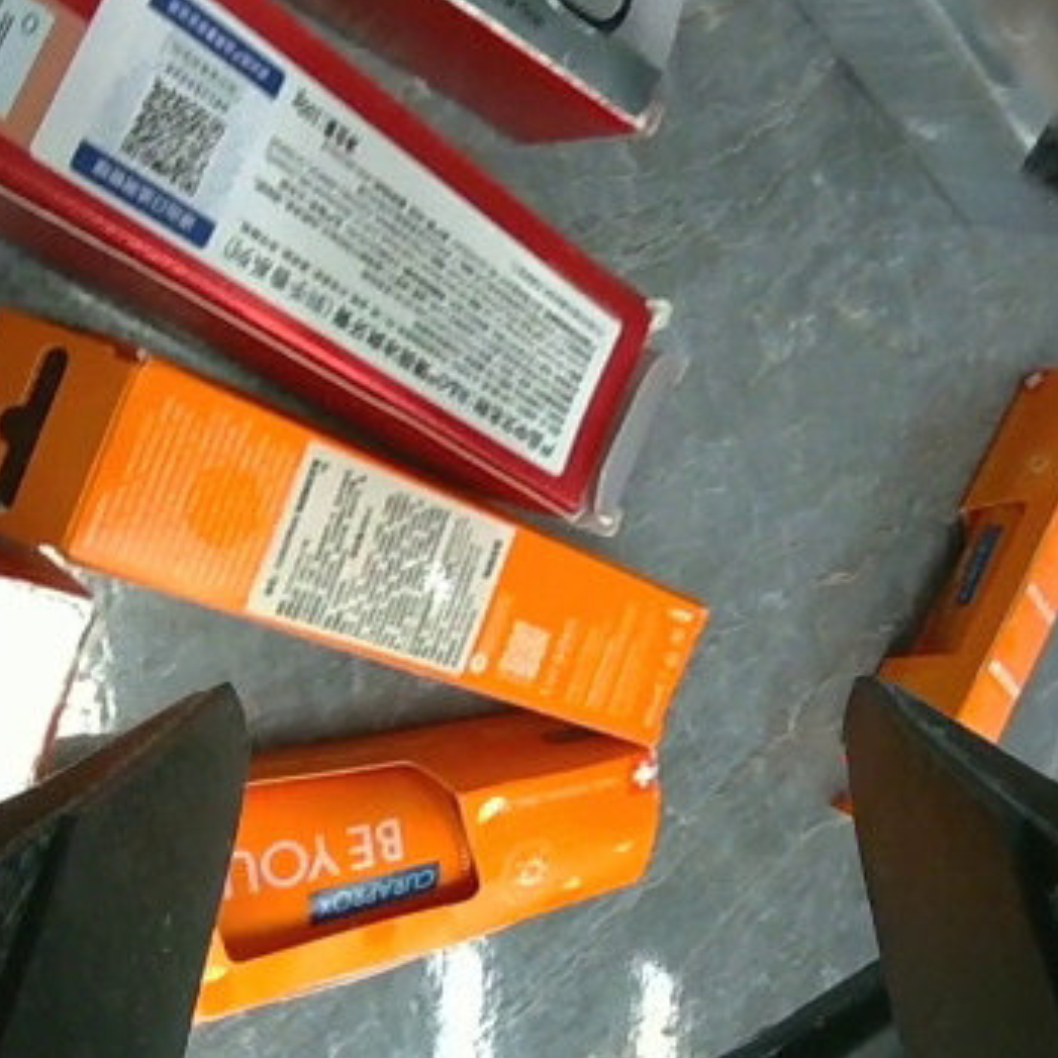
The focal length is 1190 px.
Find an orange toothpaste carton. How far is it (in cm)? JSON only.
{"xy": [92, 453], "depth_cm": 19.5}
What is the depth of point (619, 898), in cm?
35.7
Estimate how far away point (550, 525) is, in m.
0.302
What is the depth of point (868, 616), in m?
0.410
